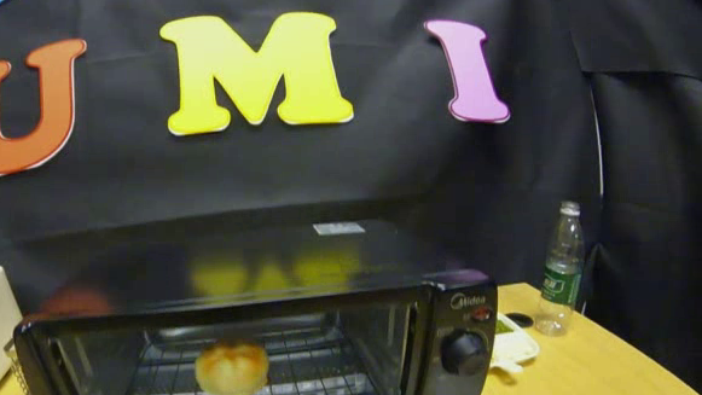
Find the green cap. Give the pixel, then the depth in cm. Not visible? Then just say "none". none
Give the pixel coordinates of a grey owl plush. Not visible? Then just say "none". none
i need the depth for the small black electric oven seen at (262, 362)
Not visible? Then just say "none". Around 28.2 cm
